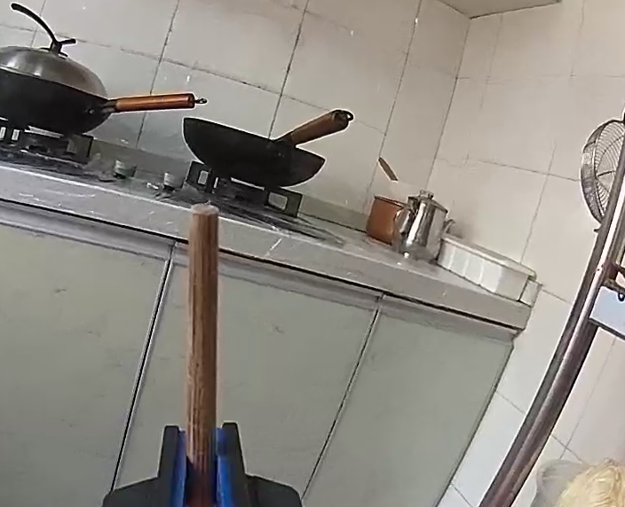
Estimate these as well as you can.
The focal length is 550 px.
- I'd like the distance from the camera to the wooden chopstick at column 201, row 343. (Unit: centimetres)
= 10.5
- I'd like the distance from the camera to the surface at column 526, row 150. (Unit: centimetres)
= 128.4
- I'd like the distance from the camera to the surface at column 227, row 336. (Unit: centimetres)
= 92.6
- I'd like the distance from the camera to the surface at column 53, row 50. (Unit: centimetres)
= 98.6
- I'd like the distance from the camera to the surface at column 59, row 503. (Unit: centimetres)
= 89.4
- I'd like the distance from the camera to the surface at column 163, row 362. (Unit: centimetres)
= 89.8
